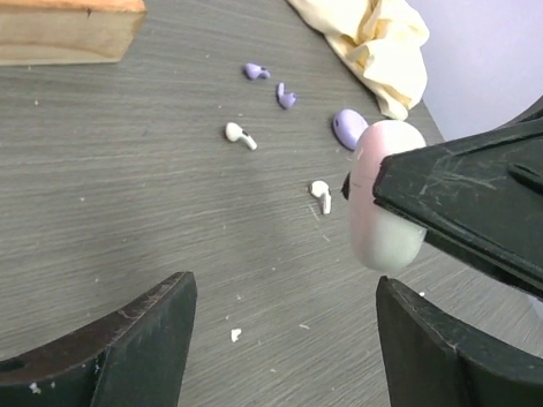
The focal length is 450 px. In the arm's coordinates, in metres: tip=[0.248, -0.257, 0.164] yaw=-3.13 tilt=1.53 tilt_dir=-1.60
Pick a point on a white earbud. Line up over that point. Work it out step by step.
White earbud: at (235, 134)
Going straight down, the gripper lands at: (284, 284)
Error right in the picture ~ 0.046 m, ignoring height (the point only appears left of the landing spot because of the viewpoint)
Error up in the picture ~ 0.217 m
Picture right, in the arm's axes = (cos(yaw), sin(yaw)) = (cos(-3.13), sin(-3.13)) = (-1.000, -0.012)
Picture up, in the arm's axes = (-sin(yaw), cos(yaw)) = (0.012, -1.000)
Move = error right * picture right + error up * picture up = 0.046 * (-1.000, -0.012) + 0.217 * (0.012, -1.000) = (-0.043, -0.218) m
New position = tip + move = (0.248, -0.257) + (-0.043, -0.218) = (0.205, -0.475) m
Length of the move = sqrt((-0.043)**2 + (-0.218)**2) = 0.222 m
Lined up before the move (within 0.02 m)? 0.222 >= 0.02, so no
